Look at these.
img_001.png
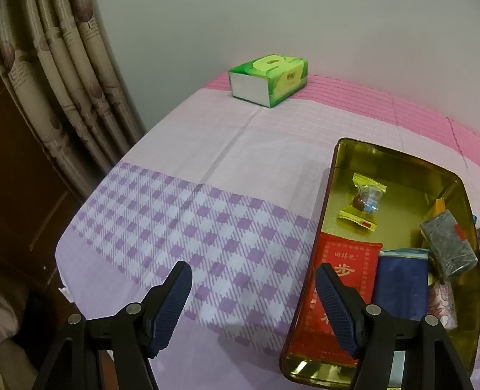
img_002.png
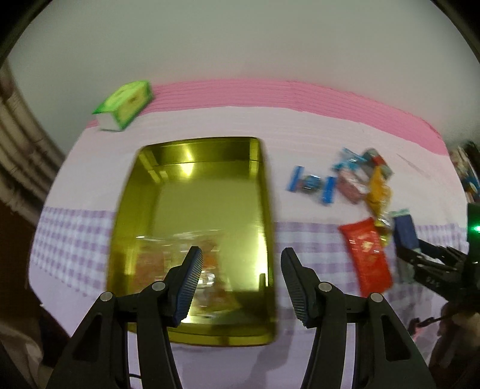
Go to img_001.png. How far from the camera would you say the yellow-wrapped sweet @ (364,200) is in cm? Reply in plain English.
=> Estimated at 19 centimeters.
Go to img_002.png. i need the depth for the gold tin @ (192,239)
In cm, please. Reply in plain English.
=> Somewhere near 22 centimeters.
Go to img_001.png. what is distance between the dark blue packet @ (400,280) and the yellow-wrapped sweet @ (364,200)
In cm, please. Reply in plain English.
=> Around 9 centimeters, point to point.
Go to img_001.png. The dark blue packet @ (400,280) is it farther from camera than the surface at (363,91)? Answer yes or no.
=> no
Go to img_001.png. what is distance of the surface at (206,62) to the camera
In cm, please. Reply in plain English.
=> Roughly 56 centimeters.
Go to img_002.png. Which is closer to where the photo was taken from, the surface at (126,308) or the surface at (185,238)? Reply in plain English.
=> The surface at (126,308) is the nearer one.
